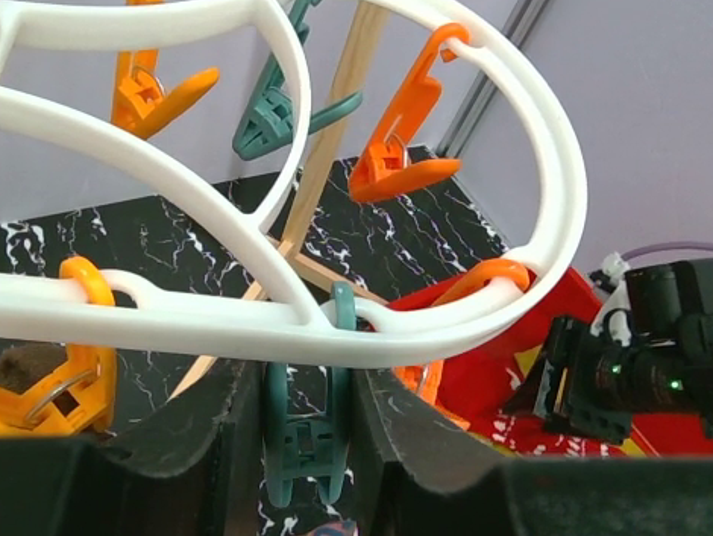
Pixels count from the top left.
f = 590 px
> Depth estimate for the teal peg at pixel (310, 442), please. Measure in centimetres. Return JSON.
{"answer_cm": 12.4}
> Depth estimate for the spot at (457, 339), please. Measure in centimetres. Return JSON.
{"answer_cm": 12.1}
> Depth estimate for the spot at (238, 337), please. Measure in centimetres. Return JSON.
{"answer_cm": 10.9}
> Depth estimate for the spot at (41, 202), please. Measure in centimetres. Return JSON.
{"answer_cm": 63.0}
> Depth estimate for the spot at (334, 239), please. Measure in centimetres. Return JSON.
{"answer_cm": 75.9}
> Depth estimate for the spot at (317, 530), please. Measure in centimetres. Return JSON.
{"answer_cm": 47.3}
